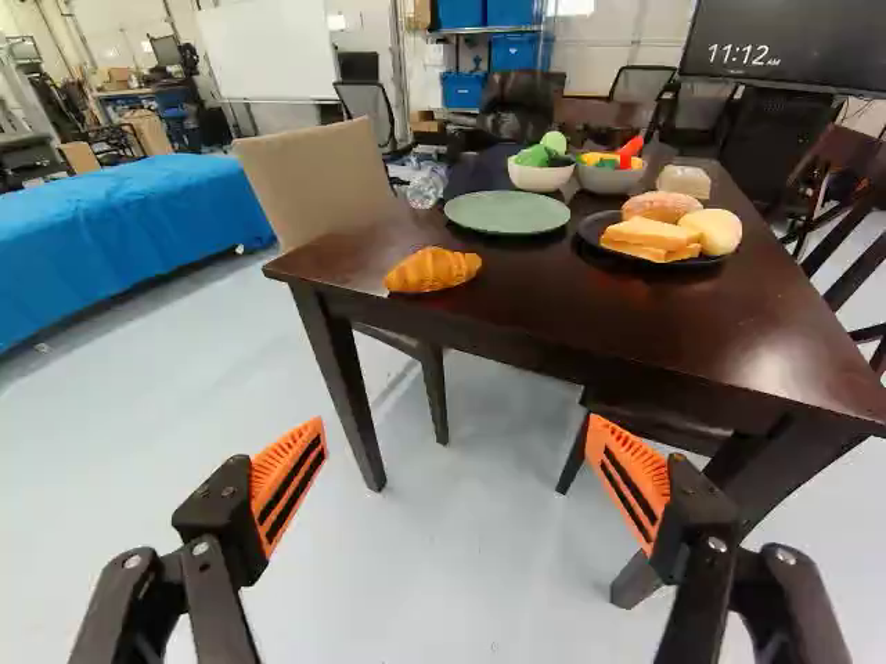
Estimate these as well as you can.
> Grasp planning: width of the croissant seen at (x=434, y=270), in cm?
6.2 cm
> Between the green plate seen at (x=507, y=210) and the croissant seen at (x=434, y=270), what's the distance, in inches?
About 13.9 in.
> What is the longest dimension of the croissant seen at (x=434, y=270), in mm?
Best guess, 126 mm.
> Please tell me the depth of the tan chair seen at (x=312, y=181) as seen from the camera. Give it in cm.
Roughly 94.0 cm.
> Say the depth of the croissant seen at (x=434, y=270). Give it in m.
About 0.439 m.
